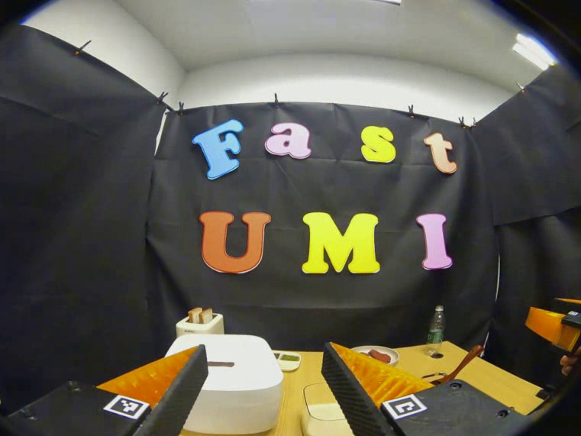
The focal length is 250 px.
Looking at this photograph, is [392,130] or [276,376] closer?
[276,376]

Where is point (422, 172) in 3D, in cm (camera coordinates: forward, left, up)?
(100.8, -61.8, 25.1)

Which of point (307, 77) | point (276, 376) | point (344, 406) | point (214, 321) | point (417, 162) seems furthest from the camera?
point (307, 77)

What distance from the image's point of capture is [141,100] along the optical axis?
905 millimetres

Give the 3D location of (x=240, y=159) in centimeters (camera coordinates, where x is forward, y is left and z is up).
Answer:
(110.9, 23.3, 32.0)

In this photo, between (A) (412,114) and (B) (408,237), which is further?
(A) (412,114)

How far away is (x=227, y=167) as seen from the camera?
1.103 metres

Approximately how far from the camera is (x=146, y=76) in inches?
50.80

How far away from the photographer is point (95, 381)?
19.01 inches

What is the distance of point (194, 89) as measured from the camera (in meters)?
1.687

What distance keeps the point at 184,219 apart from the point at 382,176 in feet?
2.993

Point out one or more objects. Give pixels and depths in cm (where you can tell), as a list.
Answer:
- cream rice box (324, 414): 35.4 cm
- small dark button (220, 364)
- toaster (200, 321): 67.5 cm
- small dish (288, 360): 67.7 cm

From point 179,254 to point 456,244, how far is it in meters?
1.222

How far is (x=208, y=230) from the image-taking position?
1012 mm

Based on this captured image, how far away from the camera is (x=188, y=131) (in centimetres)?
116.9

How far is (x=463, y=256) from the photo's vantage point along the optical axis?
0.861 m

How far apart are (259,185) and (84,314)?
3.103ft

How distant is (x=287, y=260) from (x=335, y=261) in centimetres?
19.8
